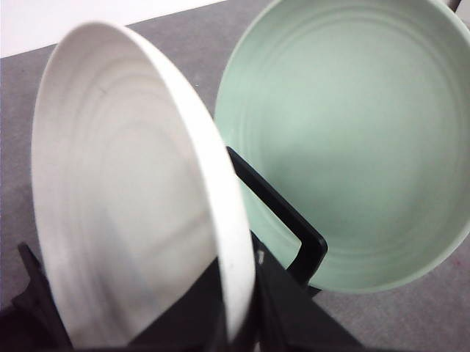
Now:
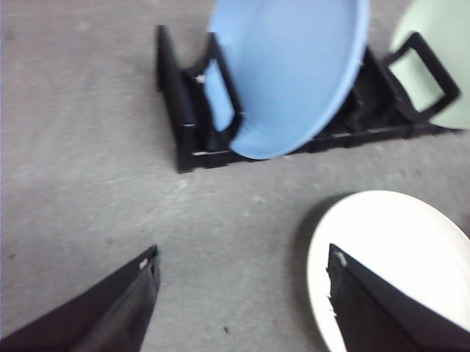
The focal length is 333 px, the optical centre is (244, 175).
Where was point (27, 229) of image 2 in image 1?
out of view
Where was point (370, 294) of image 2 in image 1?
on the gripper
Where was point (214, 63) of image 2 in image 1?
out of view
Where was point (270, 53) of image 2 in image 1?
out of view
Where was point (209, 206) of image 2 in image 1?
out of view
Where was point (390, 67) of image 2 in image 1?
hidden
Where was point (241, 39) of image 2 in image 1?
out of view
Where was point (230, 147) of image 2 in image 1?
out of view
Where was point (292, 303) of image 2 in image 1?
out of view
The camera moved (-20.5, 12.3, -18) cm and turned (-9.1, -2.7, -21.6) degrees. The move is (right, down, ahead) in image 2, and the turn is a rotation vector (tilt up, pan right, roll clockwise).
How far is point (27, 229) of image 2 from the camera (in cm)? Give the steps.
Match in image 1: out of view, so can't triangulate
Depth by eye ≈ 28.0 cm
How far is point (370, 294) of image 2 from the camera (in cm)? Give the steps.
Match in image 1: it moves with the camera, so can't triangulate
Depth by eye ≈ 9.1 cm
